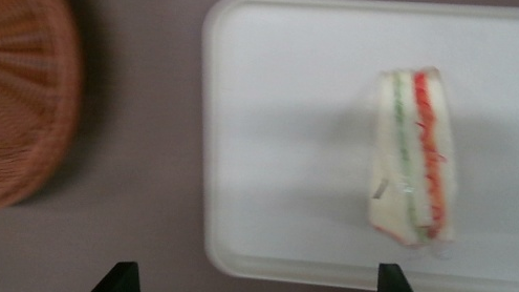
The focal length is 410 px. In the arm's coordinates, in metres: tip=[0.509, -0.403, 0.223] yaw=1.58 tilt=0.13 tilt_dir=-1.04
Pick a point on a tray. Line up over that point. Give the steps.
Tray: at (289, 144)
Spot straight below the gripper: (303, 141)
Error right in the picture ≈ -0.013 m
Error up in the picture ≈ -0.003 m
Picture right, in the arm's axes = (cos(yaw), sin(yaw)) = (cos(1.58), sin(1.58)) = (-0.009, 1.000)
Picture up, in the arm's axes = (-sin(yaw), cos(yaw)) = (-1.000, -0.009)
Move = error right × picture right + error up × picture up = -0.013 × (-0.009, 1.000) + (-0.003) × (-1.000, -0.009) = (0.003, -0.013) m
Goal = tip + move = (0.509, -0.403) + (0.003, -0.013) = (0.512, -0.416) m
Length of the move = √(0.003² + (-0.013)²) = 0.013 m
Already lined up (within 0.02 m)? 0.013 < 0.02, so yes
